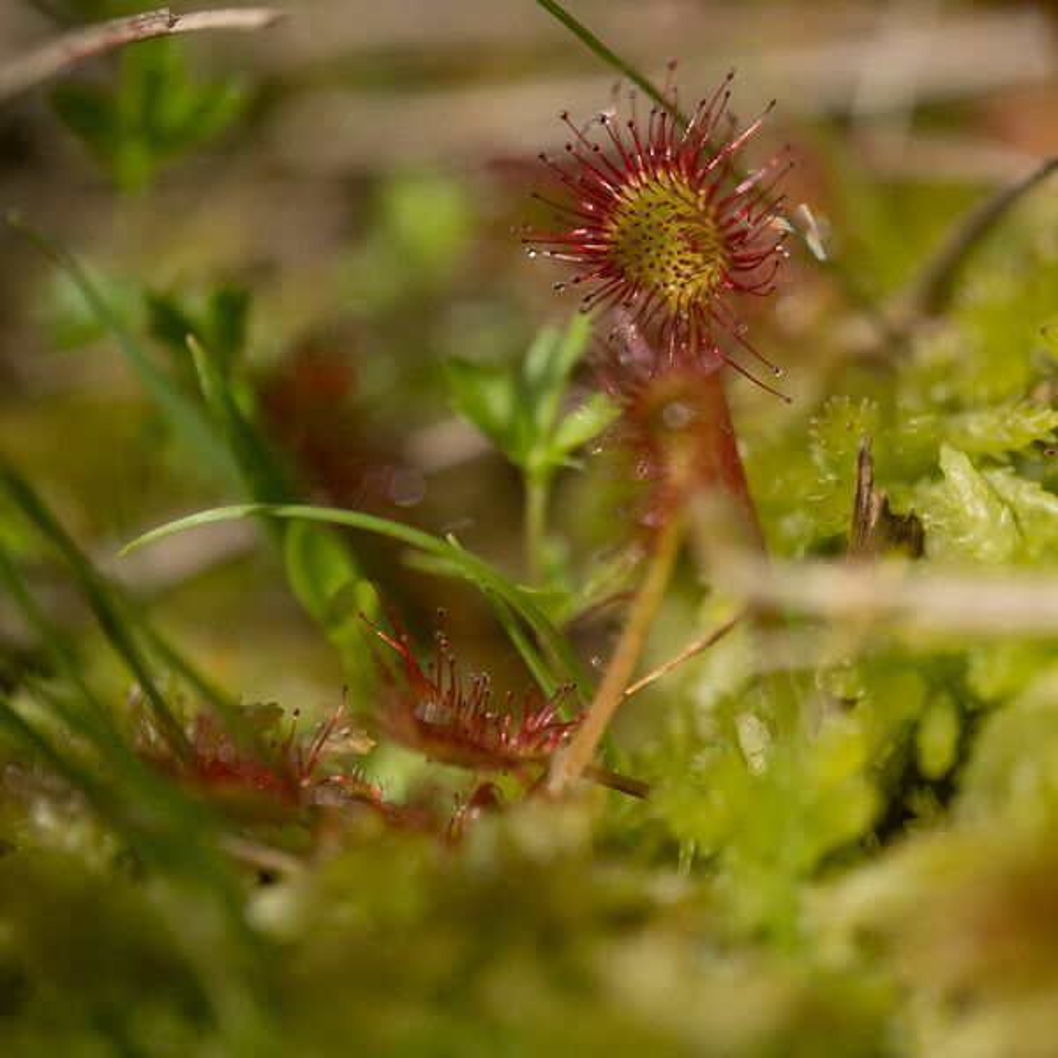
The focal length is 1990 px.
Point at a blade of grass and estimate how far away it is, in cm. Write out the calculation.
Pixel: (401, 535)
Opposite edges: (143, 535), (581, 665)
Apparent size = sqrt((581 - 143)**2 + (665 - 535)**2) = 457 px
True size ~ 2.5 cm
Depth = focal length * true size / apparent size = 1990 * 2.5 / 457 = 10.9 cm
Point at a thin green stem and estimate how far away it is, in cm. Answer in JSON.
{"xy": [536, 524], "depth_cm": 13.3}
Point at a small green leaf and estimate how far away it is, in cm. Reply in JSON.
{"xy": [972, 515], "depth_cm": 11.1}
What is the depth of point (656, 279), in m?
0.115
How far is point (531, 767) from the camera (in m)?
0.109
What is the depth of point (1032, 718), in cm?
9.5
